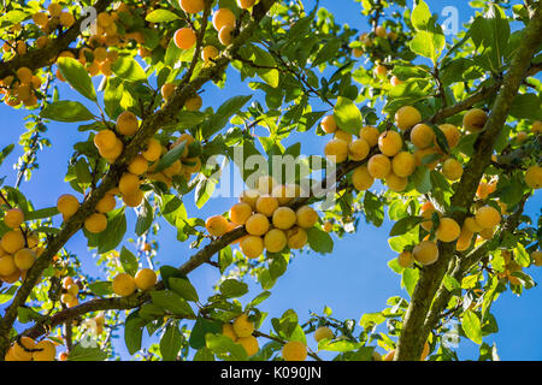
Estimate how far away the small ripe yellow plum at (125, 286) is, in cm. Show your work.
Opposite edges: (123, 272), (123, 296)
Physical size ≈ 2.7 cm
Size in pixels = 296 - 272 = 24 px
Focal length ≈ 1360 px
Depth = focal length · physical size / size in pixels = 1360 · 2.7 / 24 = 153.0 cm
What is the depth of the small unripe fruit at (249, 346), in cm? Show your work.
Opposite edges: (240, 337), (254, 355)
Physical size ≈ 2.6 cm
Size in pixels = √((254 - 240)² + (355 - 337)²) = 23 px
Depth = focal length · physical size / size in pixels = 1360 · 2.6 / 23 = 153.7 cm
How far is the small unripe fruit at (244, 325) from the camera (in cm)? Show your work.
Opposite edges: (243, 314), (243, 337)
Physical size ≈ 2.6 cm
Size in pixels = 337 - 314 = 23 px
Depth = focal length · physical size / size in pixels = 1360 · 2.6 / 23 = 153.7 cm
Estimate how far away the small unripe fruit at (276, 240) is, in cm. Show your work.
Opposite edges: (275, 228), (275, 253)
Physical size ≈ 2.7 cm
Size in pixels = 253 - 228 = 25 px
Depth = focal length · physical size / size in pixels = 1360 · 2.7 / 25 = 146.9 cm
